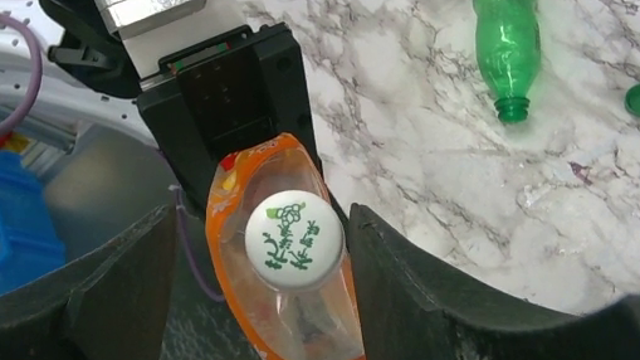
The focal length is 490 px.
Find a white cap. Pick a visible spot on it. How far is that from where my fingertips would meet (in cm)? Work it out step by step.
Where the fingertips would meet: at (261, 215), depth ≈ 14.9 cm
White cap: at (294, 229), depth ≈ 14.3 cm
Ahead = object depth - fingertip depth = 14.3 - 14.9 = -0.6 cm
Right of the fingertips ≈ 1.0 cm
Down from the fingertips ≈ 0.3 cm
Distance = sqrt(ahead^2 + right^2 + down^2) = sqrt((-0.6)^2 + 1.0^2 + 0.3^2) = 1.2 cm
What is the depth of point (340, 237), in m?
0.144
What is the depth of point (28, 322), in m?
0.065
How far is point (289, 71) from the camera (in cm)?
24.0
